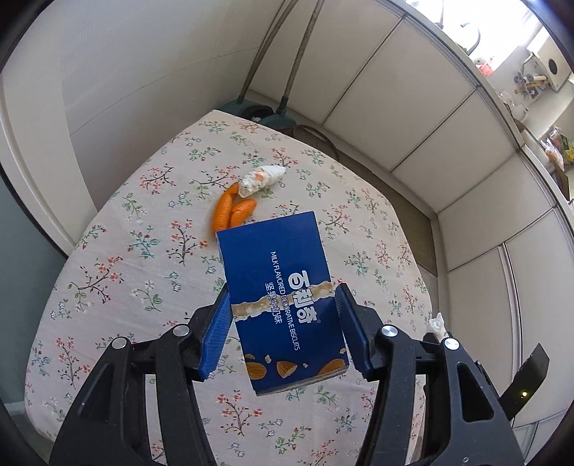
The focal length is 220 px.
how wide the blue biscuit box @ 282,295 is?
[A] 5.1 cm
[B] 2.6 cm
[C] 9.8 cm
A
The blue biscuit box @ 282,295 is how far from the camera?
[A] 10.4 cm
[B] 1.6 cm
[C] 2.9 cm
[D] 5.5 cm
A
